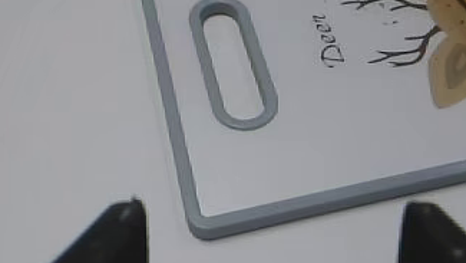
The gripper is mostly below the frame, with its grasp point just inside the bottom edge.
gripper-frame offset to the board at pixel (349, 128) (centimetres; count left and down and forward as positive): -5, 11, 28
